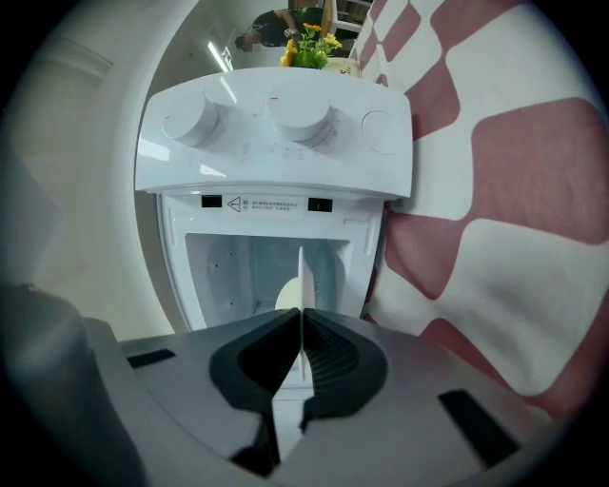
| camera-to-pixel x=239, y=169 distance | 9 centimeters |
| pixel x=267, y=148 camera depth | 9 centimeters |
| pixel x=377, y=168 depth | 9 centimeters |
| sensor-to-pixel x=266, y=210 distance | 13 centimeters |
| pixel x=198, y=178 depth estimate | 9 centimeters |
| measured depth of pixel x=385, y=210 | 15 centimeters |
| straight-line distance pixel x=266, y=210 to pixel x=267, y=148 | 5 centimeters |
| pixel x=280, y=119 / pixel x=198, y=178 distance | 7 centimeters |
